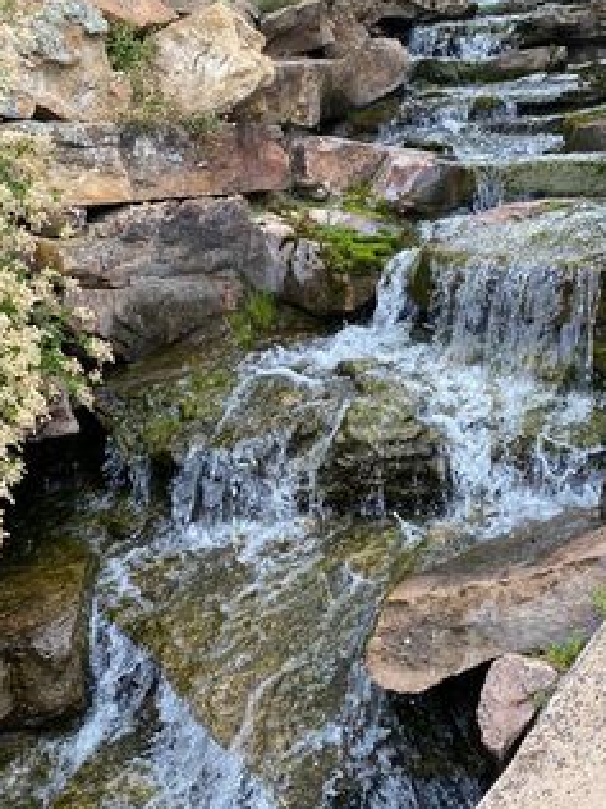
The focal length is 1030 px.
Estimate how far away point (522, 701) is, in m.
3.51
